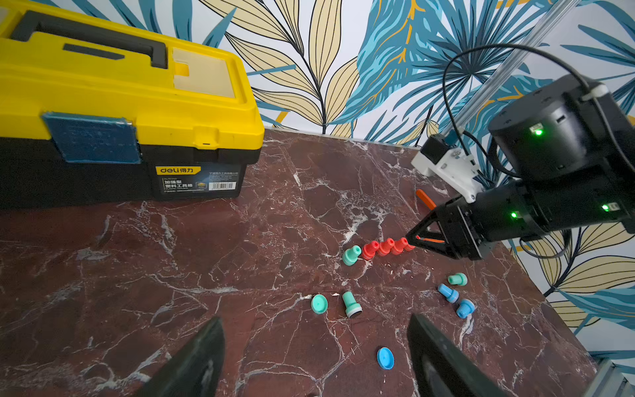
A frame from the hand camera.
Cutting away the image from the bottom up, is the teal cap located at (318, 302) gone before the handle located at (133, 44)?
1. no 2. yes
2
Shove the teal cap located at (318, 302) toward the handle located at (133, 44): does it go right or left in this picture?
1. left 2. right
1
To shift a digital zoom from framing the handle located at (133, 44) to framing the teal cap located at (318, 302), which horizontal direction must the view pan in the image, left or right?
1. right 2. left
1
